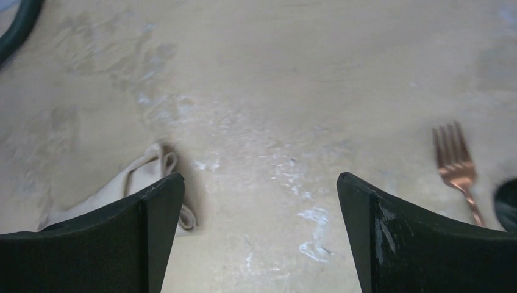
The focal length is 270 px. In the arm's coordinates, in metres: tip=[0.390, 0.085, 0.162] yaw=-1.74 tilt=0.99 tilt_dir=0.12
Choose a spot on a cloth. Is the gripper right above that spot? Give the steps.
Cloth: pixel (153, 166)
Where the gripper would land: (317, 169)
Gap right in the image ~ -0.197 m
Gap up in the image ~ 0.001 m
Image right, in the arm's axes = (cos(yaw), sin(yaw)) = (cos(-1.74), sin(-1.74)) = (-0.168, -0.986)
Image up, in the arm's axes = (-sin(yaw), cos(yaw)) = (0.986, -0.168)
Move = gap right * image right + gap up * image up = -0.197 * (-0.168, -0.986) + 0.001 * (0.986, -0.168) = (0.034, 0.194) m
New position = tip + move = (0.390, 0.085) + (0.034, 0.194) = (0.424, 0.279) m
Length of the move = sqrt(0.034**2 + 0.194**2) = 0.197 m
Lined up (within 0.02 m)? 0.197 >= 0.02, so no
